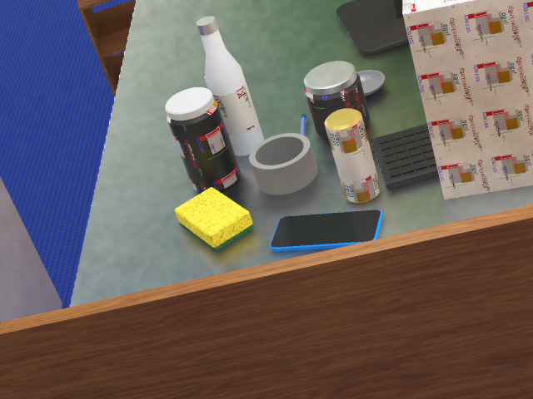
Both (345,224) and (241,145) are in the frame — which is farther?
(241,145)

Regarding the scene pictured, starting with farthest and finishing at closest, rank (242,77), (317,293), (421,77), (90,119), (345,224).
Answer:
1. (90,119)
2. (242,77)
3. (345,224)
4. (421,77)
5. (317,293)

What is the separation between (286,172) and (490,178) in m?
0.305

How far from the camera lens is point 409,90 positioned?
182.9 centimetres

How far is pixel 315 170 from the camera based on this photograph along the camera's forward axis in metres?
1.694

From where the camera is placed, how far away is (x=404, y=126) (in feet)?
5.716

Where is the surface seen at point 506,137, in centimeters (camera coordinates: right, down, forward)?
(32.1, -8.3, 149.0)

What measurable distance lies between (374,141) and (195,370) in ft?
2.041

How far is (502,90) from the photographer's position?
1449 millimetres

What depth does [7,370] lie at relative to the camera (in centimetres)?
119.8

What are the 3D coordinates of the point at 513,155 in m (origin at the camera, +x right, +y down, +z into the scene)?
(0.333, -0.059, 1.506)

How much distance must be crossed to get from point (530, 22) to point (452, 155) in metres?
0.217

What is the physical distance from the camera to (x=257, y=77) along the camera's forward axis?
79.08 inches

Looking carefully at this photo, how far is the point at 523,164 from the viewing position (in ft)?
4.961

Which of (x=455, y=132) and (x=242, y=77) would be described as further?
(x=242, y=77)

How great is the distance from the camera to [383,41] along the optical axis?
1.968 metres

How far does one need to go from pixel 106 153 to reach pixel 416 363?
2.934 ft
